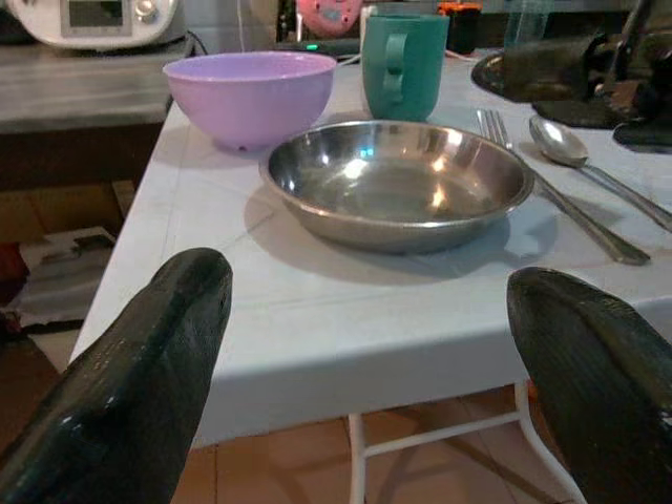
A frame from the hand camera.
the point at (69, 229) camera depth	1.016 m.
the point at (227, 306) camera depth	0.101 m.
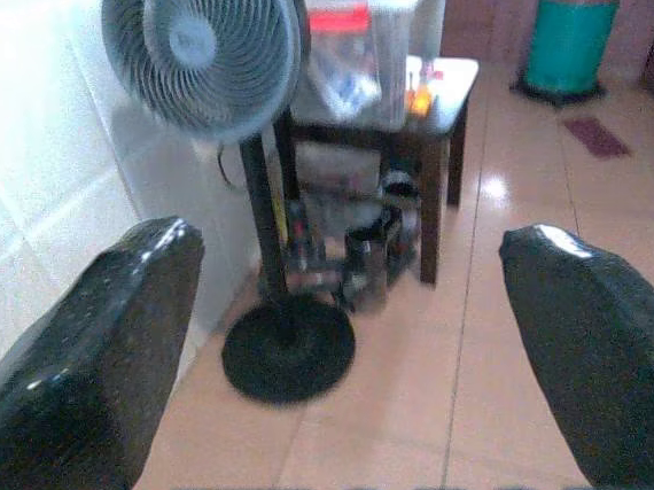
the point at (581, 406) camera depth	0.076 m.
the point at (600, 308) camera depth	0.069 m.
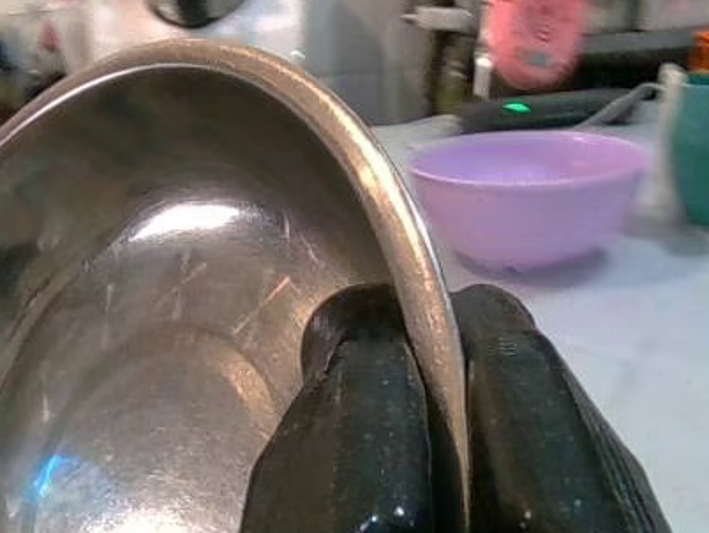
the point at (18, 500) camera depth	0.161 m.
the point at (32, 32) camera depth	1.081 m.
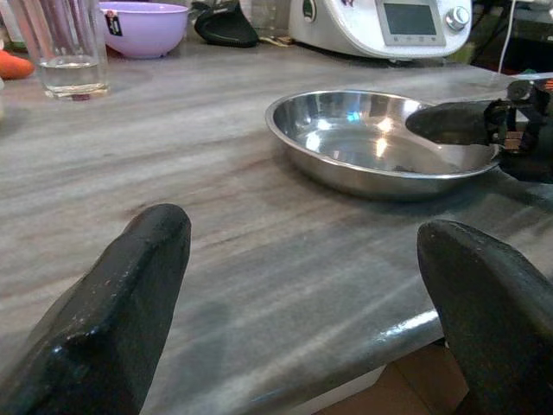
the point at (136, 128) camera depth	0.272 m.
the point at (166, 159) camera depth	0.231 m.
